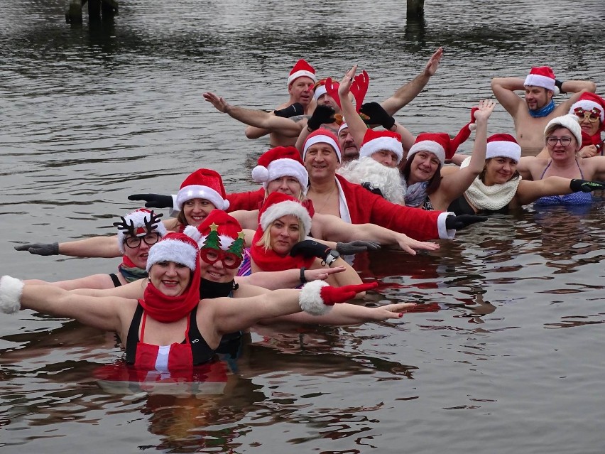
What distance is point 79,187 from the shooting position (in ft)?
47.0

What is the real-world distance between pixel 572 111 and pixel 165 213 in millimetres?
5878

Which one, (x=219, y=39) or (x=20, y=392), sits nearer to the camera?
(x=20, y=392)

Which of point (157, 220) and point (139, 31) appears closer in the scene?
point (157, 220)

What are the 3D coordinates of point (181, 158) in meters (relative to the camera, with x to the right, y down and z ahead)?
(-1.92, -1.08, 16.17)

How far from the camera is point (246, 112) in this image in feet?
49.0

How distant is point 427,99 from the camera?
2109cm

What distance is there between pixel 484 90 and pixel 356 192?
440 inches

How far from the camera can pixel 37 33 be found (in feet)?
112

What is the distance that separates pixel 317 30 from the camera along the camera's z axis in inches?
1340

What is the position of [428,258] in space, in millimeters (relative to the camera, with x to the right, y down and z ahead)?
(1398, 354, 11297)

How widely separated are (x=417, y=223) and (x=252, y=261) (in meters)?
2.08

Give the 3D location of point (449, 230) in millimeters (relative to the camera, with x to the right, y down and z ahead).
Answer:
(1511, 37, 10492)

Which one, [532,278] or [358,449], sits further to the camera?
[532,278]

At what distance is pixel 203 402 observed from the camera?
7.40 metres

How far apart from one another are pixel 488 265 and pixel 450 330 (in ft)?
7.03

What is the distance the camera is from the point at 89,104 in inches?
824

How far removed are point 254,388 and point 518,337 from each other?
236 centimetres

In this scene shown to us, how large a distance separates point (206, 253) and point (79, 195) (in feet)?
20.0

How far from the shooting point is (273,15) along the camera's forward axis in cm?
4034

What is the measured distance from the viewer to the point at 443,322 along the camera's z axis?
9.08 metres

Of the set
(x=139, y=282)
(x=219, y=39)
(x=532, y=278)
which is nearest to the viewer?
(x=139, y=282)

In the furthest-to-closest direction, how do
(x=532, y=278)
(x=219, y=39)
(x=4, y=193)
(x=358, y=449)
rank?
(x=219, y=39)
(x=4, y=193)
(x=532, y=278)
(x=358, y=449)
